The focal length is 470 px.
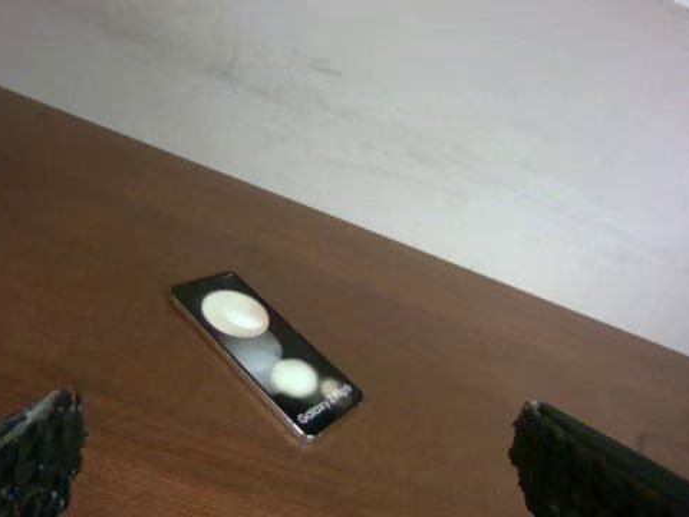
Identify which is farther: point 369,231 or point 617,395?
point 369,231

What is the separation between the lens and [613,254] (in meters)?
0.648

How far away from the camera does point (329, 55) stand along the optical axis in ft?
1.799

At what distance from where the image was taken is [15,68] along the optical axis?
56.4cm

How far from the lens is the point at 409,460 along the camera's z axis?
1.091ft

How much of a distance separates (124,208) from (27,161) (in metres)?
0.117

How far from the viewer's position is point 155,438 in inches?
10.45

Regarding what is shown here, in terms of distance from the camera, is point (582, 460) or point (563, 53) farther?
point (563, 53)

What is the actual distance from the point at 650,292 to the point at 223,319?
60.0 centimetres

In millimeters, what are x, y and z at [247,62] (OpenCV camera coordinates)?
(-118, -237, 554)

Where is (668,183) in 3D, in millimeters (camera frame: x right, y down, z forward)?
(396, -93, 600)

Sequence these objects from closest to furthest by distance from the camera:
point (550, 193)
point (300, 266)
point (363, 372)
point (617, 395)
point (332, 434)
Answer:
point (332, 434), point (363, 372), point (300, 266), point (617, 395), point (550, 193)

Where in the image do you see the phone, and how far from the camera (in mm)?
(266, 356), 353 mm

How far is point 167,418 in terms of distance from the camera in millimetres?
281

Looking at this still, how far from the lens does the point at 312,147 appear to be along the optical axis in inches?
23.53

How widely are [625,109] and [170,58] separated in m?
0.543

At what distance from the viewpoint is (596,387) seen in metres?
0.529

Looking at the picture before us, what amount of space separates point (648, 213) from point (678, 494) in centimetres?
65.8
